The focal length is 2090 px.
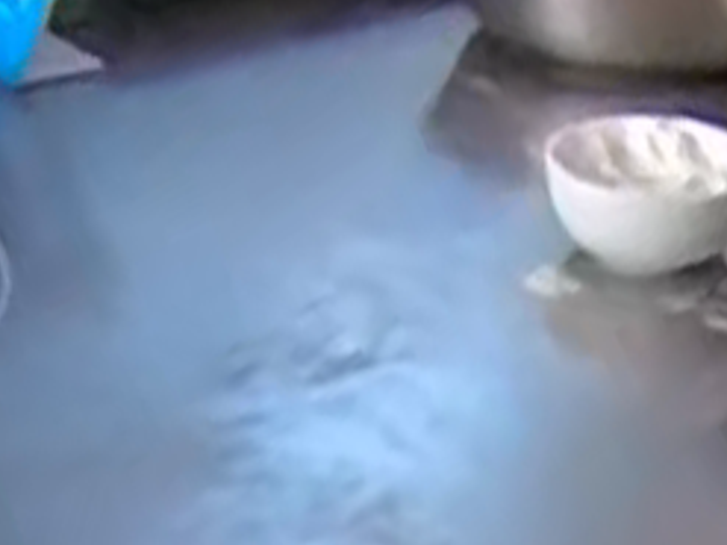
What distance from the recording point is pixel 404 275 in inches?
39.83

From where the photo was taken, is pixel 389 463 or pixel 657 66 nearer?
pixel 389 463

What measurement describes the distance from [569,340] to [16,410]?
0.250 metres

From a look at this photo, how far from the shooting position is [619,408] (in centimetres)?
90.7

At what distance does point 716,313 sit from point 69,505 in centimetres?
31.8

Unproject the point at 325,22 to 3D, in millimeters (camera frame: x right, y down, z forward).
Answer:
(-26, -170, 1420)

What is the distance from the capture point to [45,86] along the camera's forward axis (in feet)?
4.066

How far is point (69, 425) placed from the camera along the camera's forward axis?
0.902 meters

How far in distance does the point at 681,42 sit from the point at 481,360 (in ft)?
1.156

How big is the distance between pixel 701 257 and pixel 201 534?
1.020 ft

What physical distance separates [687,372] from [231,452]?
0.221 meters

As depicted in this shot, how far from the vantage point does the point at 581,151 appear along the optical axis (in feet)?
3.404

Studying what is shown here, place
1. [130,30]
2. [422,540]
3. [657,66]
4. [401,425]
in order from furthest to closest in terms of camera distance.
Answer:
[130,30] → [657,66] → [401,425] → [422,540]

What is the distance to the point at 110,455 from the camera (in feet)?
2.900

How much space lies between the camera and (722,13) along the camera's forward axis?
3.876 ft

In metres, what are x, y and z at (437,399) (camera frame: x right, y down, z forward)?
(0.031, 0.054, 0.892)

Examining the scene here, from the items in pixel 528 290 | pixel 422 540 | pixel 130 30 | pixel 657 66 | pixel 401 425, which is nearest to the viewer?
pixel 422 540

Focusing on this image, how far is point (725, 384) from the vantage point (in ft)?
3.102

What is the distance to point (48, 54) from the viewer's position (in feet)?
4.014

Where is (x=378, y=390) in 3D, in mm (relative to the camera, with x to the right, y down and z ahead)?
(6, 51, 906)

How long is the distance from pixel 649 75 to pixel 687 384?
1.088ft

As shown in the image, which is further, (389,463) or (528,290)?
(528,290)
